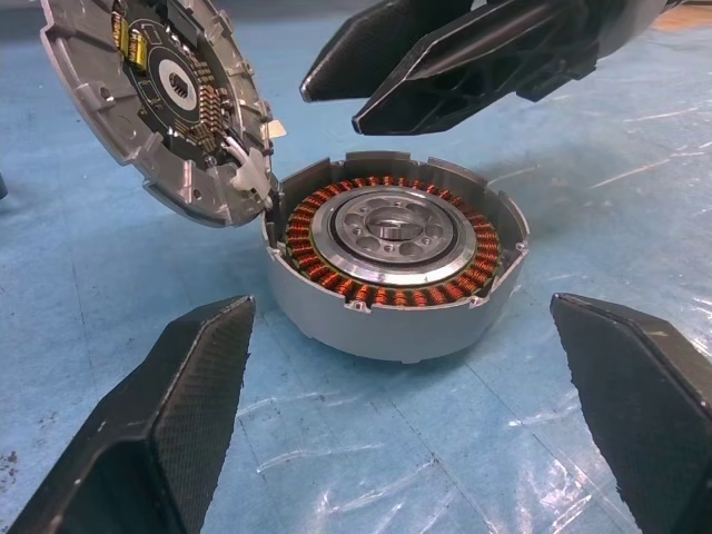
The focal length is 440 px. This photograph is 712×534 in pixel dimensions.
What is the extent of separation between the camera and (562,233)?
8.68 inches

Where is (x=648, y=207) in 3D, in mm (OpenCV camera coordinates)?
(165, -37, 244)

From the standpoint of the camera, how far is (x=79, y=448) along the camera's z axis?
5.7cm

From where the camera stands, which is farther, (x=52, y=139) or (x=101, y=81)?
(x=52, y=139)

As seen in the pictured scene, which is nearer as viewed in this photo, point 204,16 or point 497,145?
point 204,16

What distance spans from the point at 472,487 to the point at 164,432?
0.310 feet

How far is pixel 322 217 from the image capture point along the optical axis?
164 millimetres

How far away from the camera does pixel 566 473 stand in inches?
5.02

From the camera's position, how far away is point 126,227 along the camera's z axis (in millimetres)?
205

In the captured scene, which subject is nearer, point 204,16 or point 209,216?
point 209,216

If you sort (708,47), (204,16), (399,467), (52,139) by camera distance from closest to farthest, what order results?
(399,467) → (204,16) → (52,139) → (708,47)

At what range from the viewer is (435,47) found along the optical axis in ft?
0.406

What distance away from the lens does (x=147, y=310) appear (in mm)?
167

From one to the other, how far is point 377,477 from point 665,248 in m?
0.190

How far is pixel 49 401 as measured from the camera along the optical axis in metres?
0.139

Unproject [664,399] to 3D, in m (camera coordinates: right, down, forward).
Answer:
(0.047, 0.020, 0.067)

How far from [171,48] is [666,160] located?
30.9cm

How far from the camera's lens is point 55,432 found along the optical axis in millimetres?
131

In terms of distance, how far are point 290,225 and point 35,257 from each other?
0.118 meters

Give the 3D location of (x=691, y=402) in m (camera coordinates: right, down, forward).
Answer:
(0.048, 0.018, 0.061)

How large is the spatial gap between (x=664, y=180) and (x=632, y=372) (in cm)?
25.4

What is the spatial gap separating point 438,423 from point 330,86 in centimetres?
11.4

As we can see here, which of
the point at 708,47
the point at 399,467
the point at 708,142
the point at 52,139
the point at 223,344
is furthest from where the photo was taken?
the point at 708,47
